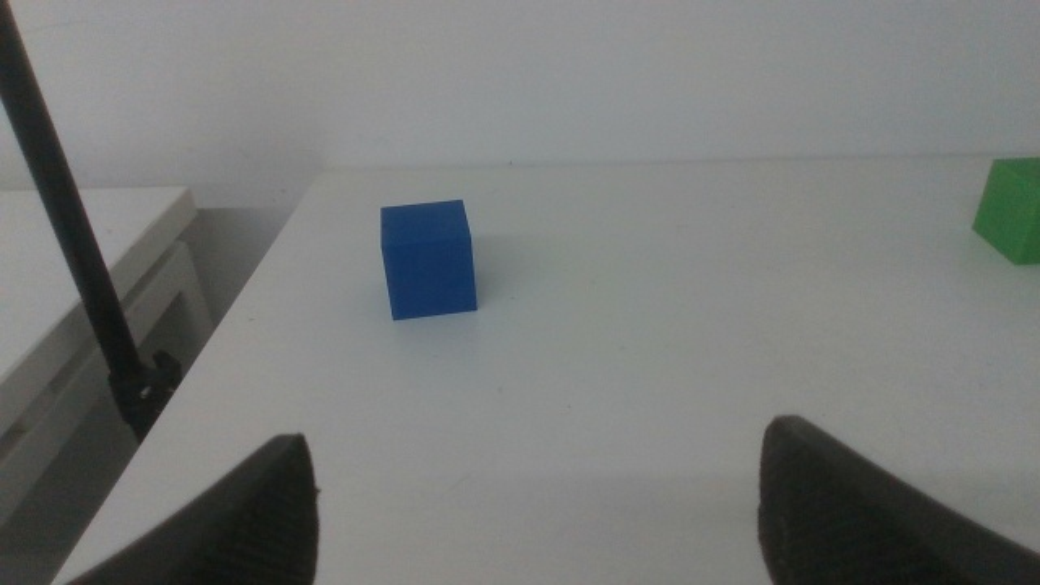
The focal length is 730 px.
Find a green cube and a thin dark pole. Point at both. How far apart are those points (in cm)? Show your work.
Green cube: pixel (1013, 207), depth: about 47.2 cm
Thin dark pole: pixel (73, 244), depth: about 44.3 cm
Difference in the image plane: about 58.3 cm
Depth difference = 47.2 - 44.3 = 2.9 cm
Distance = sqrt(difference in the image plane^2 + depth difference^2) = sqrt(58.3^2 + 2.9^2) = 58.4 cm
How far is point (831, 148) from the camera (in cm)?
63.0
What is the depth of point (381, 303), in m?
0.471
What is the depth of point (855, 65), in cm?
59.2
